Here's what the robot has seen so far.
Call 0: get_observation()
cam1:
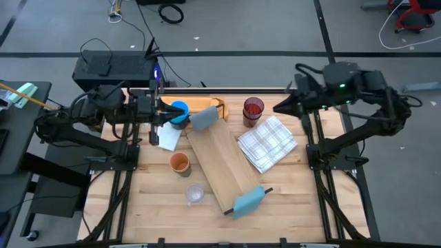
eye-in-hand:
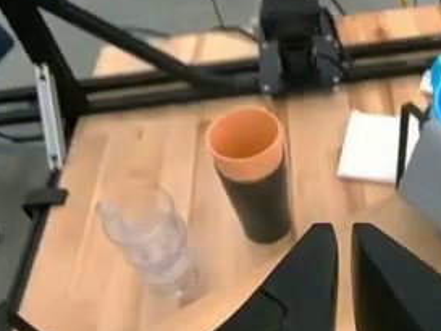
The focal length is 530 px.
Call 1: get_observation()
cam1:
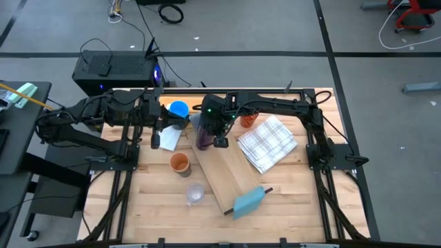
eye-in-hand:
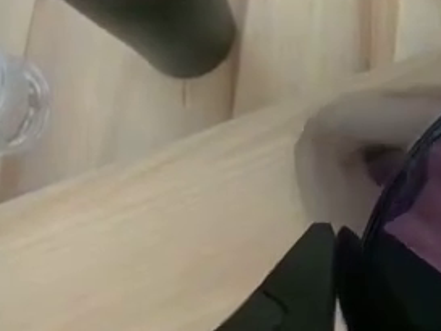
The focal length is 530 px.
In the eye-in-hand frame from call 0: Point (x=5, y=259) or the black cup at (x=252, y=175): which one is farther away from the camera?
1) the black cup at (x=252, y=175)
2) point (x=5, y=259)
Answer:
2
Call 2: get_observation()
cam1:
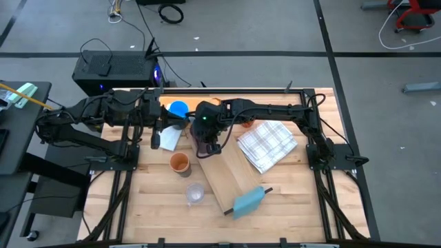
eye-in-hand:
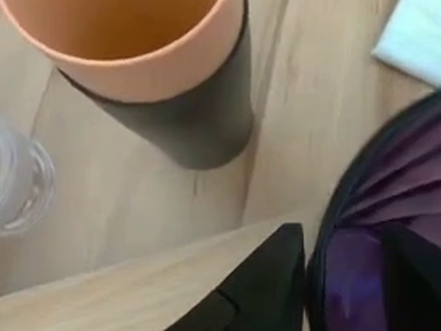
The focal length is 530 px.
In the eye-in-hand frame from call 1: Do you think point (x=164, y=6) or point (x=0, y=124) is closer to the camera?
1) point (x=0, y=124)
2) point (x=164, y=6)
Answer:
2
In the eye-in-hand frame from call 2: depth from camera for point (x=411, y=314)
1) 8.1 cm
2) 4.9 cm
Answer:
1
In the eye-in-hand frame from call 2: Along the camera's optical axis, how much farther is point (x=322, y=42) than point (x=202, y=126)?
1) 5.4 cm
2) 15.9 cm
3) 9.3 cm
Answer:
3
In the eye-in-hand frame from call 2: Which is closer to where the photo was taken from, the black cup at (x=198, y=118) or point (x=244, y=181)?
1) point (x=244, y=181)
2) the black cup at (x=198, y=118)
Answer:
2
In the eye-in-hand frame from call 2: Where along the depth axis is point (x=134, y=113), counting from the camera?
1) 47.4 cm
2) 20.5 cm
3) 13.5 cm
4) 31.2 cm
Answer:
2
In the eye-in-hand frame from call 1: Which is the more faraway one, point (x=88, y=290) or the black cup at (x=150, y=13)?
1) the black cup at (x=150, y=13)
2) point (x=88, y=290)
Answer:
2
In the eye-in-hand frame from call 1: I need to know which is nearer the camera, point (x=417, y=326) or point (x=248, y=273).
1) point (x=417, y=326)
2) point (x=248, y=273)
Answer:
1
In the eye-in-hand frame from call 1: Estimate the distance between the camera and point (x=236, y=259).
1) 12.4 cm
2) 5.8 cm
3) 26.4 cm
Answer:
3
